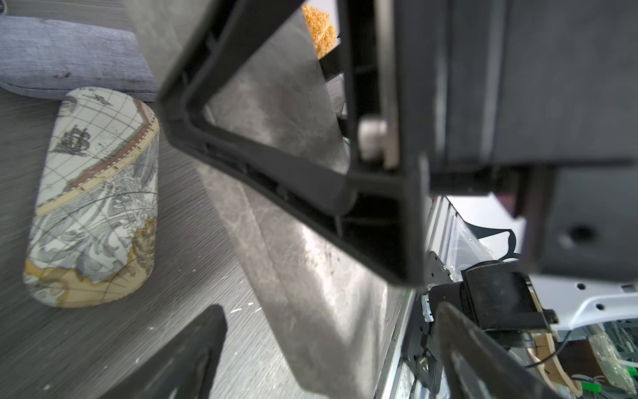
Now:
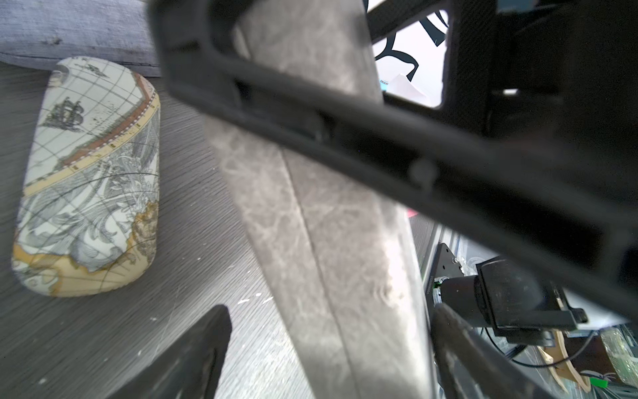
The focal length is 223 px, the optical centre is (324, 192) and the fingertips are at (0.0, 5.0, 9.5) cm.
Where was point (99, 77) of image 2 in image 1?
[104, 105]
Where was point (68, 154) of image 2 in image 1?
[75, 177]
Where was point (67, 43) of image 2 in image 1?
[75, 75]
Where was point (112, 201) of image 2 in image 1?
[114, 218]
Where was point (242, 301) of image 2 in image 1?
[234, 310]
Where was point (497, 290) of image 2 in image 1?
[477, 295]
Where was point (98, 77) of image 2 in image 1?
[103, 106]
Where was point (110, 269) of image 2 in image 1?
[112, 281]
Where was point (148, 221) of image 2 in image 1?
[147, 236]
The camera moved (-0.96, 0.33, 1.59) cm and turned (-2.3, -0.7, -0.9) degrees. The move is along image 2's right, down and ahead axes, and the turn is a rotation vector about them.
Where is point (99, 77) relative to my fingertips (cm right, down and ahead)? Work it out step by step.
In image 1: (104, 105)
Lens distortion: small
Corrected for the turn = (104, 105) rotated by (2.3, 0.7, 0.9) degrees = (107, 92)
Parallax in y = 92 - 77 = 15 px
Pixels from centre = 92 - 192 = -100 px
Depth = (focal length * move down - pixels from centre * move ahead) / parallax = (223 * 0.33 - (-100) * 1.59) / 15 = (73.59 - (-159)) / 15 = 232.59 / 15 = 15.5 cm
Right of the camera ~ -15.7 cm
Down from the camera ~ -7.5 cm
From the fingertips = (right, down, depth) - fingertips = (-15.7, -7.5, 15.5) - (0.0, 5.0, 9.5) = (-15.7, -12.5, 6.0) cm
Between the fingers? no
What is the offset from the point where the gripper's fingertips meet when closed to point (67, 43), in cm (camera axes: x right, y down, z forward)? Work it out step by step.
In image 1: (75, 75)
Lens distortion: small
Corrected for the turn = (75, 75) rotated by (2.3, 0.7, 0.9) degrees = (78, 61)
Parallax in y = 61 - 43 = 18 px
Pixels from centre = 61 - 192 = -131 px
Depth = (focal length * move down - pixels from centre * move ahead) / parallax = (223 * 0.33 - (-131) * 1.59) / 18 = (73.59 - (-208.29)) / 18 = 281.88 / 18 = 15.7 cm
Right of the camera ~ -18.2 cm
Down from the camera ~ -9.8 cm
From the fingertips = (right, down, depth) - fingertips = (-18.2, -9.8, 15.7) - (0.0, 5.0, 9.5) = (-18.2, -14.8, 6.2) cm
Between the fingers? no
